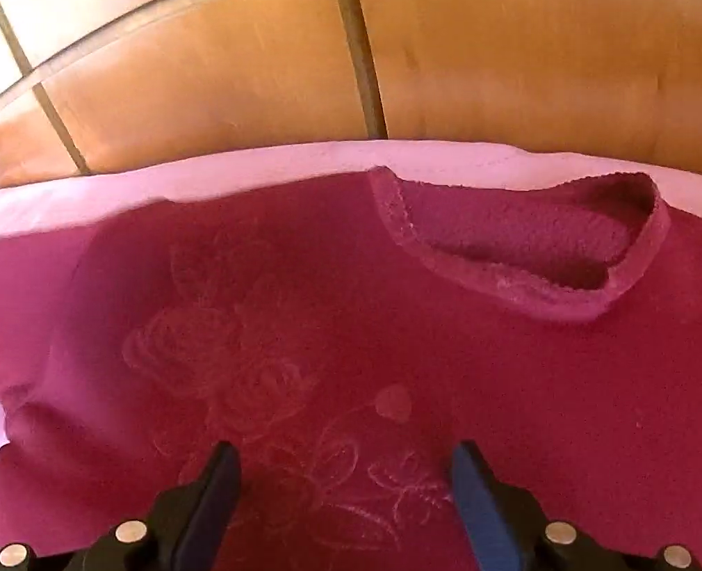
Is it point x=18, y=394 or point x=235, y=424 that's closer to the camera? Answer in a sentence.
Point x=235, y=424 is closest.
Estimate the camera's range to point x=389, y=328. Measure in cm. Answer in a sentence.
It's 15.6 centimeters away.
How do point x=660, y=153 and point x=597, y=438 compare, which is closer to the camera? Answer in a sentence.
Point x=597, y=438 is the nearer one.
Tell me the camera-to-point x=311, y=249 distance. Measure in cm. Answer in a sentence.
It's about 18.4 centimeters away.
